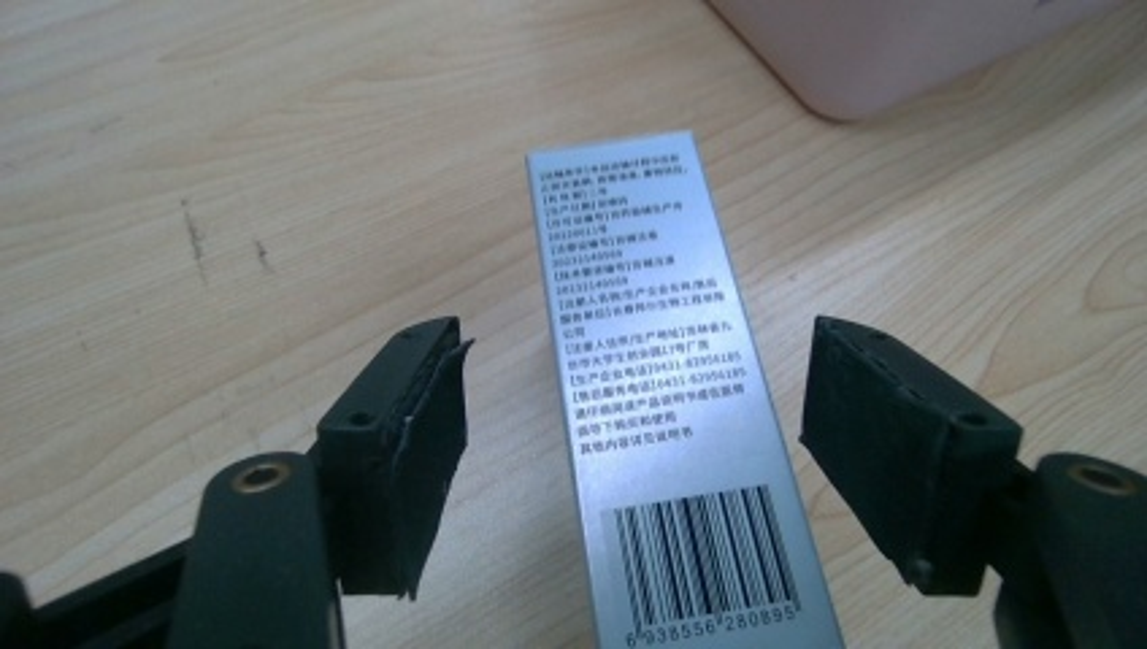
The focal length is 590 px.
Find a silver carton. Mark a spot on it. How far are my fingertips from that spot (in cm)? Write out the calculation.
Where the fingertips would meet: at (624, 363), depth ≈ 11.4 cm
Silver carton: at (669, 406), depth ≈ 10.0 cm
Ahead = object depth − fingertip depth = 10.0 − 11.4 = -1.4 cm
Right of the fingertips ≈ 0.7 cm
Down from the fingertips ≈ 0.6 cm
Straight-line distance = √(ahead² + right² + down²) = √((-1.4)² + 0.7² + 0.6²) = 1.7 cm
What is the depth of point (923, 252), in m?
0.211
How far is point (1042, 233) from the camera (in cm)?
21.4
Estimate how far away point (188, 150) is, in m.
0.233
